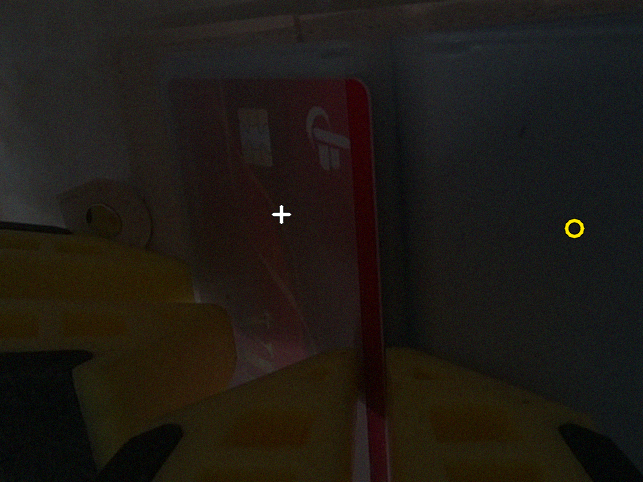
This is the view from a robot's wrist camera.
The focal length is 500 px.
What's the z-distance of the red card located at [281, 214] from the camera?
Roughly 9.7 cm
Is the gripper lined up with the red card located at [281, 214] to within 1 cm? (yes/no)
No
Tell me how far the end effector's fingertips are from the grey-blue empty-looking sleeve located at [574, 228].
Roughly 4.6 cm
